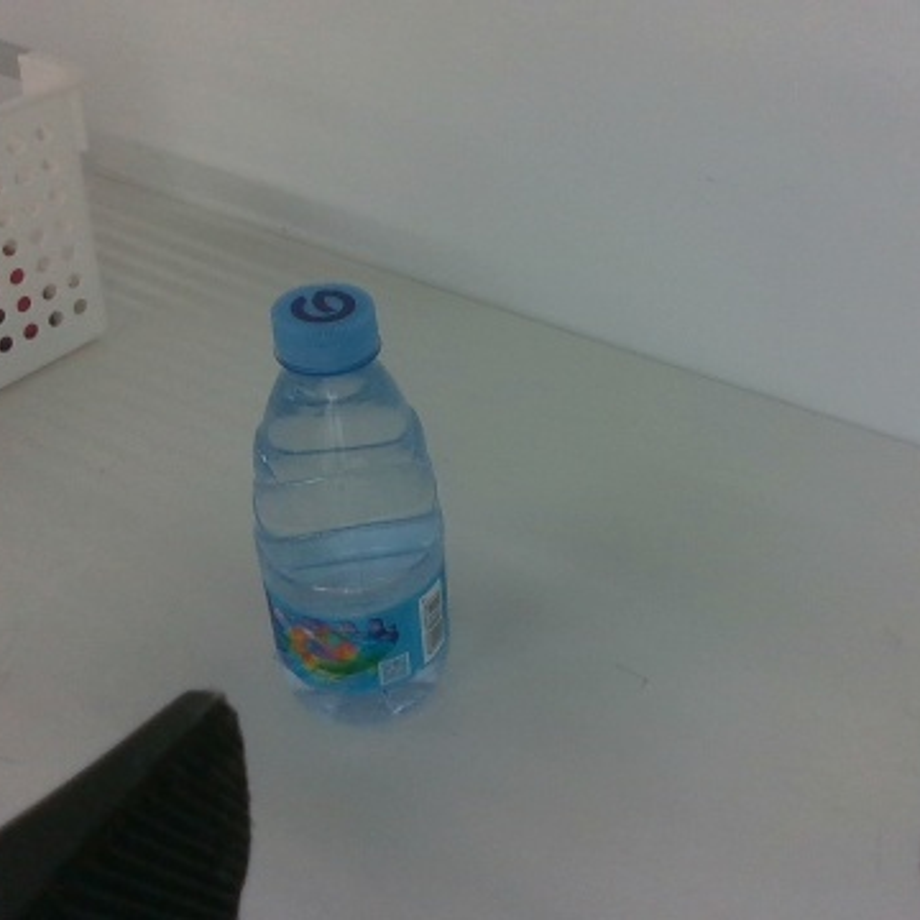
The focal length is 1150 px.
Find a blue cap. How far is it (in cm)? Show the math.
Location: (325, 336)
Opposite edges: (273, 337), (374, 320)
Size in pixels = sqrt((374 - 273)^2 + (337 - 320)^2) = 102 px
Physical size: about 3.0 cm
Distance from the camera = focal length * physical size / size in pixels = 1150 * 3.0 / 102 = 33.8 cm
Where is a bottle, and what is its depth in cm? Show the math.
Location: (348, 514)
Opposite edges: (253, 510), (434, 496)
Size in pixels = sqrt((434 - 253)^2 + (510 - 496)^2) = 182 px
Physical size: about 5.8 cm
Distance from the camera = focal length * physical size / size in pixels = 1150 * 5.8 / 182 = 36.6 cm
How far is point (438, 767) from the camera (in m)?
0.420
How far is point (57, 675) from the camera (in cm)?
45.0
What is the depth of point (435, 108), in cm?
64.0
